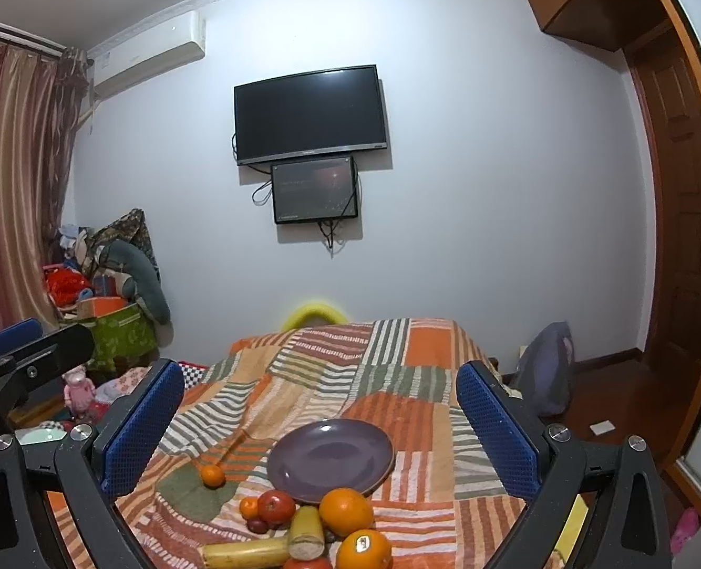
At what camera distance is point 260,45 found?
4.410 feet

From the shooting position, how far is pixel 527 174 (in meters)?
1.389

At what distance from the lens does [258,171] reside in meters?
1.487

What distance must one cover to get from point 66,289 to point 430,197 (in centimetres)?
196.3

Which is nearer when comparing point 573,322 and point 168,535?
point 168,535

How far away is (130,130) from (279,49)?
1.027 m

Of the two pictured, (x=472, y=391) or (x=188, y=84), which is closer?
(x=472, y=391)

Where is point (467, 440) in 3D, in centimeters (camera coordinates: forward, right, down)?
(46.1, 19.5, 25.1)

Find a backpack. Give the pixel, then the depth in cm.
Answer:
(546,367), 128.0 cm

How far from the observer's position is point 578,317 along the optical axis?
150.4cm

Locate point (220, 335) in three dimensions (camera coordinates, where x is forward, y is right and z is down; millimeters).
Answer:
(1671, -709, 286)

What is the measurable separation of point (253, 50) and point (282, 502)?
188.3 centimetres

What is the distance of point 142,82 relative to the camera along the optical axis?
55.42 inches

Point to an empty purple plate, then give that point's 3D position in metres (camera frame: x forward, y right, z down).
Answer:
[330, 459], at (0.456, -0.026, 0.274)

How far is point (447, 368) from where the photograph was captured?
0.715 m

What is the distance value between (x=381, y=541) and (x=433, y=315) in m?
1.367

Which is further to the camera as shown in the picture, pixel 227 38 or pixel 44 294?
pixel 227 38

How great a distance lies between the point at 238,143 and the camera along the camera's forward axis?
1391mm

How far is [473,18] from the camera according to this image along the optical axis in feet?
4.025
